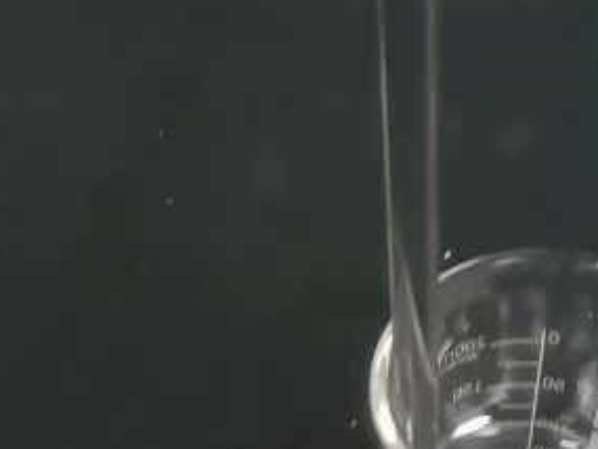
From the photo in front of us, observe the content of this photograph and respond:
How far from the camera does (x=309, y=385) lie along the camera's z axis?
0.364 metres

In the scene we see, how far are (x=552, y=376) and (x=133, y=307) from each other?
0.478ft

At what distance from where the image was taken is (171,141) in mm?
434

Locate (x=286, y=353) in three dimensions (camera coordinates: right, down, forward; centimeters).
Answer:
(-0.4, 3.8, 37.2)

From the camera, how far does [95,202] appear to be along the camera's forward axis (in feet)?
1.369

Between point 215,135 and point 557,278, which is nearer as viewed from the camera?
point 557,278

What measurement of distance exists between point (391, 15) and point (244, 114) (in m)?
0.069

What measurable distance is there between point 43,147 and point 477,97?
0.483ft

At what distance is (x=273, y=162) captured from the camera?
424 mm

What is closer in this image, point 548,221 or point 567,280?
point 567,280

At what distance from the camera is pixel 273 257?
397 mm

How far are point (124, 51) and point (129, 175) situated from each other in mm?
62

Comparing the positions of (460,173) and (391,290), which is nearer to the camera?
(391,290)

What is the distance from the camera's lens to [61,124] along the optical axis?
443mm

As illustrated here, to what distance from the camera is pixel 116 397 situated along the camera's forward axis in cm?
36.5

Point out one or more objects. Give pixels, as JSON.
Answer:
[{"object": "thin glass rod", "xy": [406, 141]}]

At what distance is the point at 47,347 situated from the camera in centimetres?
37.9

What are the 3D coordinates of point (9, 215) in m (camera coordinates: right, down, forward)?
(-0.095, -0.003, 0.416)
